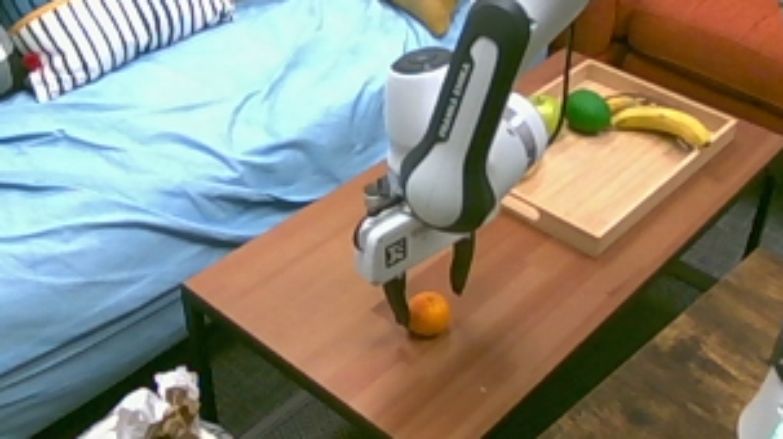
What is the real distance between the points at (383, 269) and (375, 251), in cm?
3.1
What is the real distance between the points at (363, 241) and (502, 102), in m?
0.282
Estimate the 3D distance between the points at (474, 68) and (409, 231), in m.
0.289
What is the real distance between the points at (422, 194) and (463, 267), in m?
0.284
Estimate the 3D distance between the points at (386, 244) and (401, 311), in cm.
11.7
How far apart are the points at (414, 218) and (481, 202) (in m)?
0.183
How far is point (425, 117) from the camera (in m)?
1.064
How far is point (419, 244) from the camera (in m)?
1.170
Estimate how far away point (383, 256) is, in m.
1.139
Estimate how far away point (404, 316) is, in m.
1.218
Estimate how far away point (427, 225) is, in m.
1.169
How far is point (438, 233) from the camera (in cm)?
118.3
